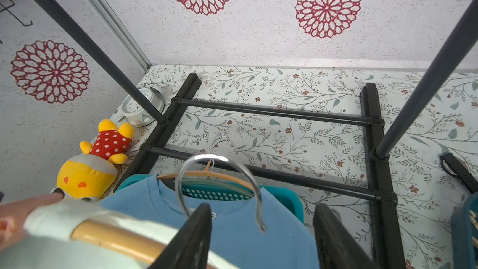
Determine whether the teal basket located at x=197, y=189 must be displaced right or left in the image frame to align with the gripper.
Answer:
right
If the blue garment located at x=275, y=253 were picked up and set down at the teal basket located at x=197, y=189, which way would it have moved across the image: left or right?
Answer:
left
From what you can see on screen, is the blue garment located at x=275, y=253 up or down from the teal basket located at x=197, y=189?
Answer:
down
